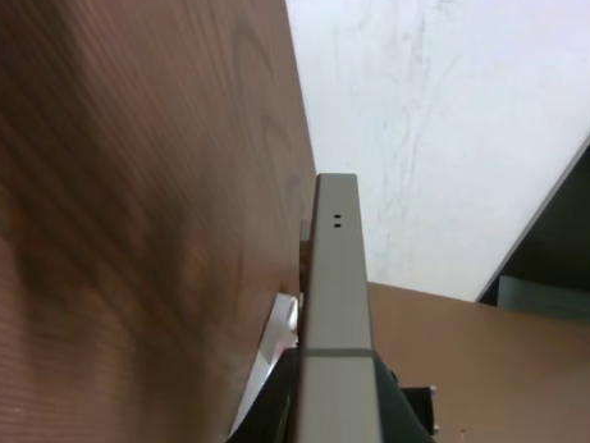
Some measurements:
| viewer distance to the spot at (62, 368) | 0.250 meters |
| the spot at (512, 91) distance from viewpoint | 0.444 meters |
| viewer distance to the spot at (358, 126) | 0.567 meters |
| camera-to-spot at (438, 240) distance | 0.771 meters |
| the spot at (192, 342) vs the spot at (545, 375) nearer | The spot at (192, 342) |
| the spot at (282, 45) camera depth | 0.458 meters |
